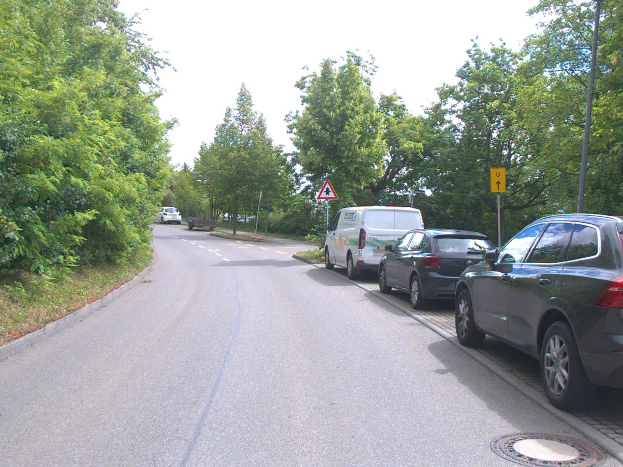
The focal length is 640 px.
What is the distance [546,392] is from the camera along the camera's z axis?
596 cm

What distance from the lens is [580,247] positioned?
5.57 metres

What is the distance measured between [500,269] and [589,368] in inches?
90.6

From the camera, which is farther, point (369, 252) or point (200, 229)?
point (200, 229)

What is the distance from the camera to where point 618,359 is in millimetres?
4808

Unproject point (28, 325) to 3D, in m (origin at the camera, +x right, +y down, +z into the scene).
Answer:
(-3.77, 1.16, 8.66)

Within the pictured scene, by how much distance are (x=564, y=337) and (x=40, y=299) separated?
25.3 ft

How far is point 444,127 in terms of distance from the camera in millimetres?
46437

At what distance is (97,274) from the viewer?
1414 cm

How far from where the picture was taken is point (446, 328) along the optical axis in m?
9.62

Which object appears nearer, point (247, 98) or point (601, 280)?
point (601, 280)

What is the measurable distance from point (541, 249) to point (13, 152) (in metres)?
7.22

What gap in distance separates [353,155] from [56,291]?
15.1m

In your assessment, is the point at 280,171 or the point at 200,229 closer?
the point at 280,171

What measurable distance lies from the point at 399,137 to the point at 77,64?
99.7 ft

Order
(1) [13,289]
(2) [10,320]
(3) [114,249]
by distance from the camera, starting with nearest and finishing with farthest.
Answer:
(2) [10,320] → (1) [13,289] → (3) [114,249]

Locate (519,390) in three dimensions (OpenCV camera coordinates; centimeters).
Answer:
(202, 146, 618)

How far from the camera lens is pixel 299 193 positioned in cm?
5155

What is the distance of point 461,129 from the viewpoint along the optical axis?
152 feet

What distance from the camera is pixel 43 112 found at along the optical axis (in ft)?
32.1

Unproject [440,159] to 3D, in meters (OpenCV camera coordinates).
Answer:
(9.23, -5.09, 45.61)

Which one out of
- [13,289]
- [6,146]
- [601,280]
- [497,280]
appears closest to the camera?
[601,280]

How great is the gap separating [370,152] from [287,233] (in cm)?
2195
